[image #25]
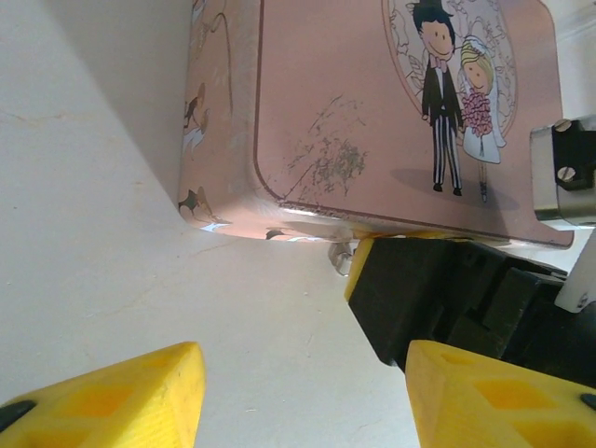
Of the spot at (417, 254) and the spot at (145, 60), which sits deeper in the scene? spot at (145, 60)
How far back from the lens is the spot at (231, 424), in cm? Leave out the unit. 18.8
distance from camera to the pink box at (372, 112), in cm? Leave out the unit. 14.7
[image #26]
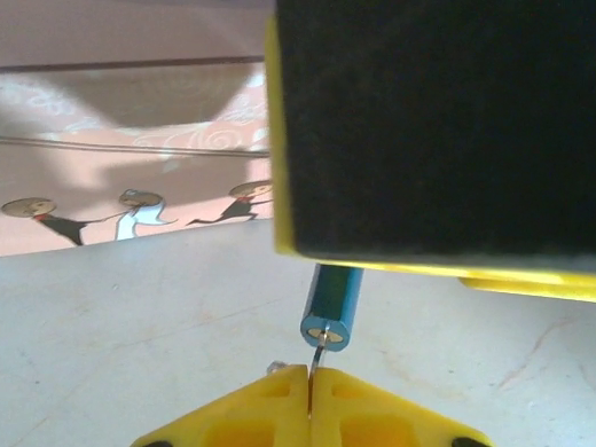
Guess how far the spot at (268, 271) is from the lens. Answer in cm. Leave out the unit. 15.8
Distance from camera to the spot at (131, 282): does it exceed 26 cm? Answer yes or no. No.
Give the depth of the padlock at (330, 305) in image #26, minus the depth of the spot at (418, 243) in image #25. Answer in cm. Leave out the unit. -5.9
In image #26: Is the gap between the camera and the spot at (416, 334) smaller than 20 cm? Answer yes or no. Yes.
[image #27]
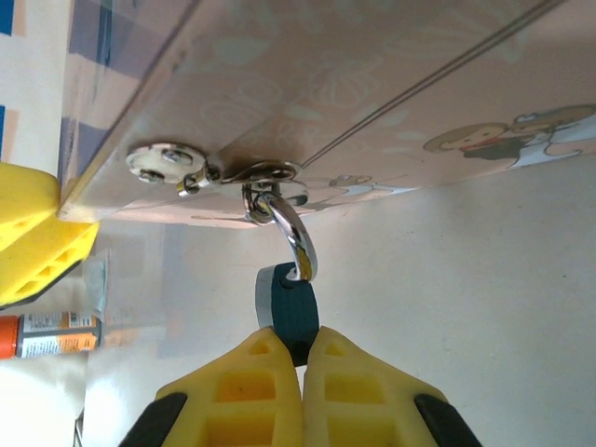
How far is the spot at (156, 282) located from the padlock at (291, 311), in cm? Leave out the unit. 24.9
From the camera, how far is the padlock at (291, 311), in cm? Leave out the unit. 9.2
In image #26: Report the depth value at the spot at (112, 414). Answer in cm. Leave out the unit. 13.2
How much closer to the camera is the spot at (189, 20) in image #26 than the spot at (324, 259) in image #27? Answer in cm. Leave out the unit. 6.0
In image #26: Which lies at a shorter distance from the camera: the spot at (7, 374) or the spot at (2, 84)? spot at (2, 84)
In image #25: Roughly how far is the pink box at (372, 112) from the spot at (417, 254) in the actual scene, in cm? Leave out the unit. 6.0
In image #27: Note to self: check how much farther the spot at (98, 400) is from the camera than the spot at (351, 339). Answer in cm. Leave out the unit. 34.3
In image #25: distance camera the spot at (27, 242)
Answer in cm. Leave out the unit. 14.9
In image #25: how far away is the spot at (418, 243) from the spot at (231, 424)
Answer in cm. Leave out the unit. 13.3
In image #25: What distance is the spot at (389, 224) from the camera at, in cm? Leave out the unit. 14.6
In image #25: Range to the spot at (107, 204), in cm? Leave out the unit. 16.7
